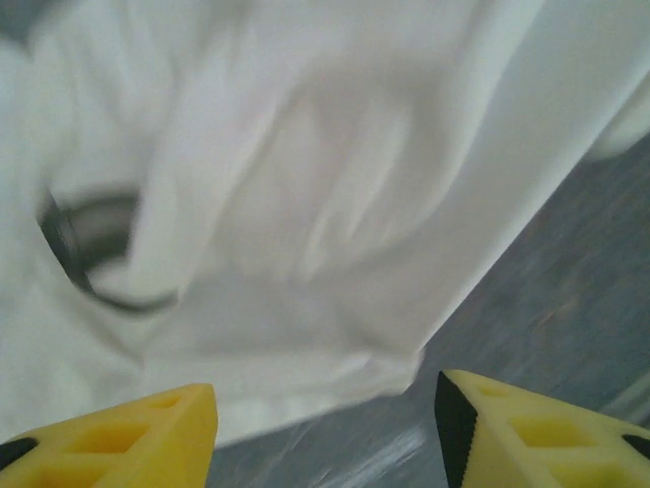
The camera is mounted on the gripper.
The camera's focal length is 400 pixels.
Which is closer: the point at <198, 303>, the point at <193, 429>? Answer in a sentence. Between the point at <198, 303> and the point at <193, 429>, the one closer to the camera is the point at <193, 429>.
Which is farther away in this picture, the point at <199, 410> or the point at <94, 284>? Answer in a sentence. Checking the point at <199, 410> against the point at <94, 284>, the farther from the camera turns out to be the point at <94, 284>.
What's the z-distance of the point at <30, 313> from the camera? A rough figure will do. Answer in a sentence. The distance between the lens and the point at <30, 313> is 8in.
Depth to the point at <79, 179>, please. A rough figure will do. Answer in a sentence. The distance between the lens and the point at <79, 179> is 9in.
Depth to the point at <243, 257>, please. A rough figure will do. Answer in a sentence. In camera coordinates, the point at <243, 257> has a depth of 10in.
